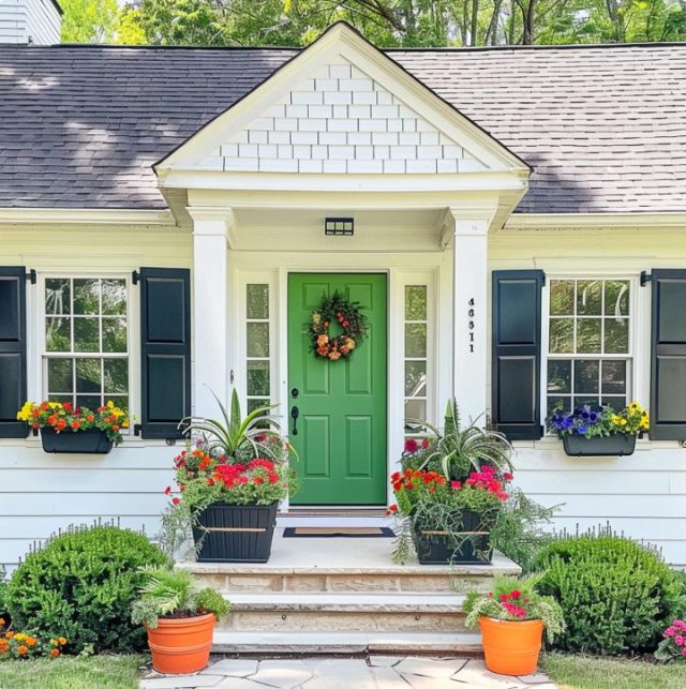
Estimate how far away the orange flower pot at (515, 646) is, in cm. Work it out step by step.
Edge pixels: (481, 644), (542, 644)
True size ≈ 30.1 cm
Size in the image = 542 - 481 = 61 px
Focal length ≈ 690 px
Distance = focal length × true size / size in the image = 690 × 30.1 / 61 = 340.5 cm
